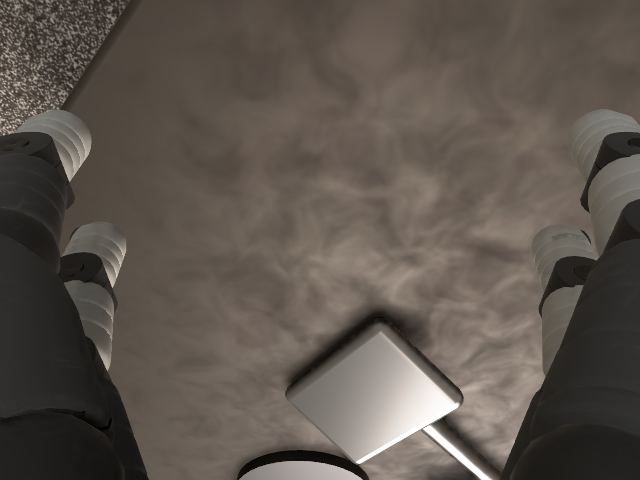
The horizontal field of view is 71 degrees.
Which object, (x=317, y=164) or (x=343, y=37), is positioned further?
(x=317, y=164)

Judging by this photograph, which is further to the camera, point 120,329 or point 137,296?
point 120,329

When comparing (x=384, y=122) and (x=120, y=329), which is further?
(x=120, y=329)

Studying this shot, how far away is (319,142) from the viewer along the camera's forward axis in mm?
415

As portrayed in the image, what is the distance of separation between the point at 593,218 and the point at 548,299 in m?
0.04

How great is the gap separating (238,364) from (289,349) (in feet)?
0.26

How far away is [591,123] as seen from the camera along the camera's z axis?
115 millimetres

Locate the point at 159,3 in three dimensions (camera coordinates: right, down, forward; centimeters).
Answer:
(-12.5, -18.5, 35.0)

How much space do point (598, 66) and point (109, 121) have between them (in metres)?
0.42

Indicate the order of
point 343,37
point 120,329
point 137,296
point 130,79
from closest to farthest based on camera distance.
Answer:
point 343,37
point 130,79
point 137,296
point 120,329

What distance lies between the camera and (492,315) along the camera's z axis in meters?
0.54

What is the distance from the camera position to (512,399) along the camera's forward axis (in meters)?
0.64

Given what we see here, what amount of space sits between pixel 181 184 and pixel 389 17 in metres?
0.24

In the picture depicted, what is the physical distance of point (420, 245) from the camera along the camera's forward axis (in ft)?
1.58

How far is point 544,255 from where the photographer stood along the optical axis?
0.13 meters

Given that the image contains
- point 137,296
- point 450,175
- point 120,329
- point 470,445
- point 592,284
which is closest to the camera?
point 592,284

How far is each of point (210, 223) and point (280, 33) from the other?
20.4cm

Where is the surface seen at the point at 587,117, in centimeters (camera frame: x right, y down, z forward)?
(7.0, -3.2, 11.7)

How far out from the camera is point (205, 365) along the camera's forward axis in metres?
0.61

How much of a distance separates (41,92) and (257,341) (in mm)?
1034

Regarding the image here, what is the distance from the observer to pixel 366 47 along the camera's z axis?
0.36 m

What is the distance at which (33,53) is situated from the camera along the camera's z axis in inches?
44.40

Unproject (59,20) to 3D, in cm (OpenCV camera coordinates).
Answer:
(-62.8, -52.9, 108.1)
